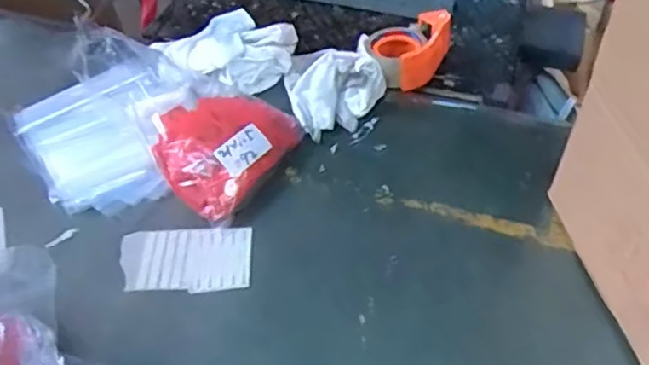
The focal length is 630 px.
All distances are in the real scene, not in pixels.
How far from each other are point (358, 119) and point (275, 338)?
32.8 centimetres

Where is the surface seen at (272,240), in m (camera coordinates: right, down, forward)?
(-0.061, 0.068, 0.736)

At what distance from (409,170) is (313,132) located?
136 millimetres

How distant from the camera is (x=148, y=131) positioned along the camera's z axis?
0.85m

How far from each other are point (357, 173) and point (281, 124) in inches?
4.69

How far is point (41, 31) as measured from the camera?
1.04 m

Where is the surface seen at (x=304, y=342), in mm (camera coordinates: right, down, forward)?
(-21, 168, 661)

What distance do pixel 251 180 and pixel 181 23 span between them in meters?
0.44

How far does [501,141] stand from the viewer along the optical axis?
0.83m

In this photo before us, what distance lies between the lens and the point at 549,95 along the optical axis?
3.555 feet

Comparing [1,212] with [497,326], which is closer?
[497,326]

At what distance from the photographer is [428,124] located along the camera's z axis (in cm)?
86.4

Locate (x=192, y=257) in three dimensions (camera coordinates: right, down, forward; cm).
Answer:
(-15.4, 8.7, 73.8)

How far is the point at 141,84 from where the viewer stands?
2.850 feet

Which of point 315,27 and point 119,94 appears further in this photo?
point 315,27

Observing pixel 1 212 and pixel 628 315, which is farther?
pixel 1 212

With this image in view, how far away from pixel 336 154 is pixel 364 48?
7.29 inches

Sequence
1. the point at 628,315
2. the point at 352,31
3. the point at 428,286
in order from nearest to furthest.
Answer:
the point at 628,315 < the point at 428,286 < the point at 352,31

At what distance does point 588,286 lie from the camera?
27.29 inches

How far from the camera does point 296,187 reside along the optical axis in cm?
80.0

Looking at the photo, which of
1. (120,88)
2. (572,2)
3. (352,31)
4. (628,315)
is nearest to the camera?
(628,315)

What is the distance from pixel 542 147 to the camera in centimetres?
80.6

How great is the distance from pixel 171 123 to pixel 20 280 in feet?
1.01
